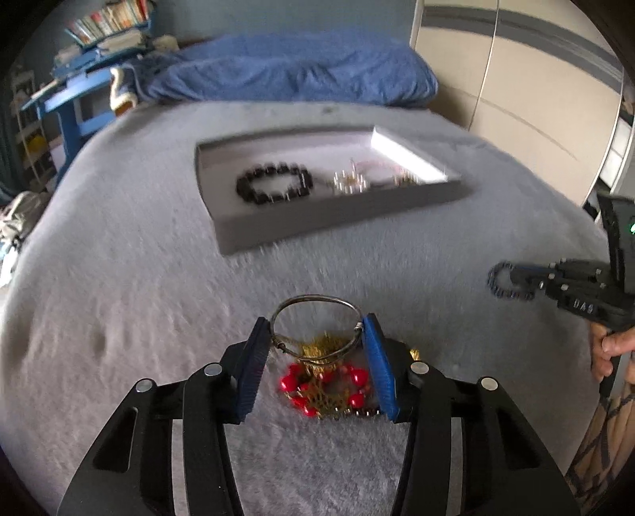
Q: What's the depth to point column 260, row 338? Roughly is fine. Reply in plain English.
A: Relative to the camera, point column 260, row 338 sits at a depth of 4in.
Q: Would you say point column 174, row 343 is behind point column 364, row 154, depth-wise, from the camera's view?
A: No
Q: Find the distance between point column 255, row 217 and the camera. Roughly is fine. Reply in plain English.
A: From where the picture was taken, point column 255, row 217 is about 7in away.
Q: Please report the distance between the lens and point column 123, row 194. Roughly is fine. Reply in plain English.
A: From the lens, point column 123, row 194 is about 9in away.
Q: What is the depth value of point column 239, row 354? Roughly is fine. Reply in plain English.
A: The z-distance from the camera to point column 239, row 354 is 3in.
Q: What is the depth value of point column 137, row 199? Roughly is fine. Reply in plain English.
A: The estimated depth of point column 137, row 199 from the camera is 9in.
